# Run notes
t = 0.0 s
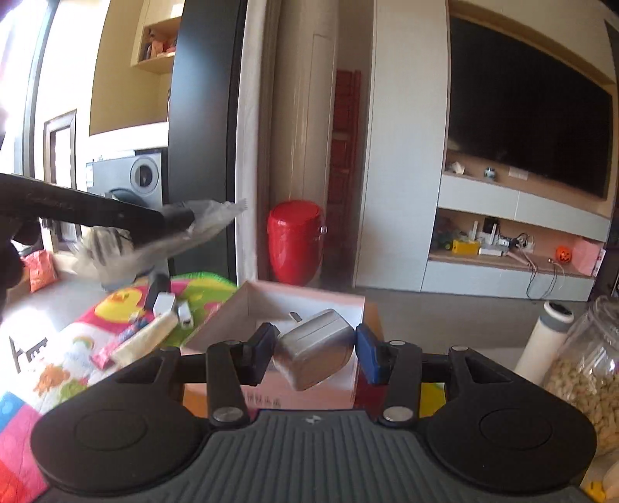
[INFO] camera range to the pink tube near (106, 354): 13.0 inches
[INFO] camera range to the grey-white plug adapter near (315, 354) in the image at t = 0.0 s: 4.6 inches
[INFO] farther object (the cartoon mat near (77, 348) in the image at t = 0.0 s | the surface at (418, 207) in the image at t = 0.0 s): the surface at (418, 207) in the image at t = 0.0 s
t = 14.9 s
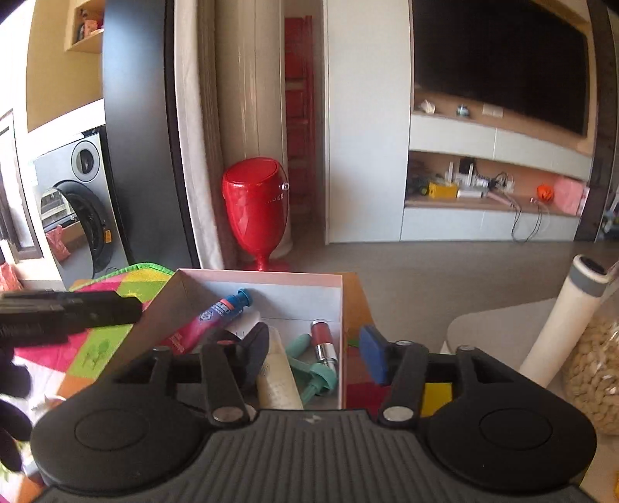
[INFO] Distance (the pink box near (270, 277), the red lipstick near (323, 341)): 3.5 inches
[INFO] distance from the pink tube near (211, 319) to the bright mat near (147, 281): 8.0 inches
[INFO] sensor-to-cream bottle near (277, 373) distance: 8.6 inches
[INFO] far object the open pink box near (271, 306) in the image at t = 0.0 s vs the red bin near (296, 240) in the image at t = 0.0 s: the red bin
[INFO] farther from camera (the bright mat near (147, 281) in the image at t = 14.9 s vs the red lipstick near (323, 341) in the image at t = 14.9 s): the bright mat
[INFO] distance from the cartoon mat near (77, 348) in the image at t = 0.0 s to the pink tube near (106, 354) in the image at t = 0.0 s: 2.5 inches
